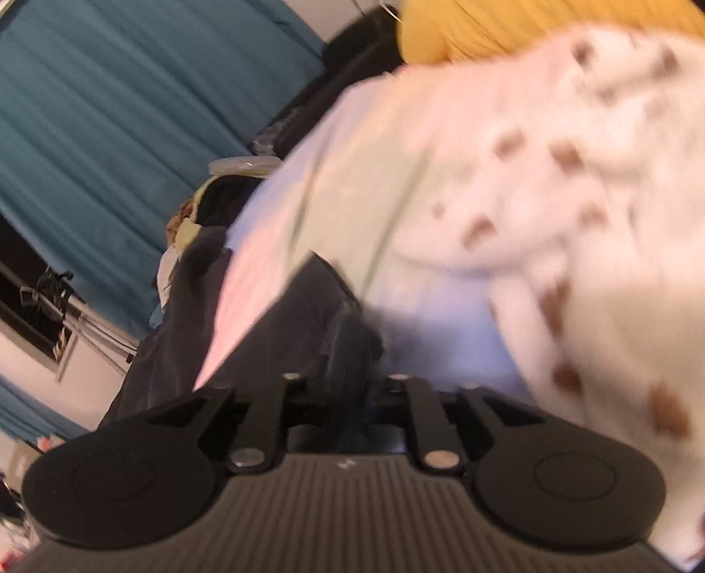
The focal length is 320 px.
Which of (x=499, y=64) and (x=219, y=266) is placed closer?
(x=499, y=64)

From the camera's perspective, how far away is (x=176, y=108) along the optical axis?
48.32 inches

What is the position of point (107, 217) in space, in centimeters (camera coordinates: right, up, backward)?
(-110.7, 31.9, -123.2)

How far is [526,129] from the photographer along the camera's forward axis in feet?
0.592

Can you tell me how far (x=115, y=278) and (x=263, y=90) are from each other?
3.856 feet

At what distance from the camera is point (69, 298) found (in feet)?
3.262

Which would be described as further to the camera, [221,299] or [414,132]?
[221,299]

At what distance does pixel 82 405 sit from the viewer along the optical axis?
4.702 feet

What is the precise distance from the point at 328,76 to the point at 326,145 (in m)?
1.264

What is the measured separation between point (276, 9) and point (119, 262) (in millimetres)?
1512

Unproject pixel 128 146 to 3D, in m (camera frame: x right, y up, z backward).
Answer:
(-0.993, 0.637, -1.183)

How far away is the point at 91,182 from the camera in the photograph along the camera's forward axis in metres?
1.146

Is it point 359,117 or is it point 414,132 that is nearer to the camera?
point 414,132

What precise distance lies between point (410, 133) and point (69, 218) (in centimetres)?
160.0

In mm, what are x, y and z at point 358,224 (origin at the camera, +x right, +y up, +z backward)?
(13, 54, -289)

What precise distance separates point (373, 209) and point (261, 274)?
0.519ft

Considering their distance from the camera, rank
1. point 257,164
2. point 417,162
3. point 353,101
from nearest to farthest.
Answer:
point 417,162 < point 353,101 < point 257,164

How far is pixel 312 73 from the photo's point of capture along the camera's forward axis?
147.5cm

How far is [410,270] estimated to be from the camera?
212 millimetres

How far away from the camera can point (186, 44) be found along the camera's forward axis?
44.30 inches

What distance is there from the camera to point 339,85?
0.835 metres

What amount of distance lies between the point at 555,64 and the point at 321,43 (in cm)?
165.7

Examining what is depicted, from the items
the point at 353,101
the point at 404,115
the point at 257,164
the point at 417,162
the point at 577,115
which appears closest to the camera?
the point at 577,115
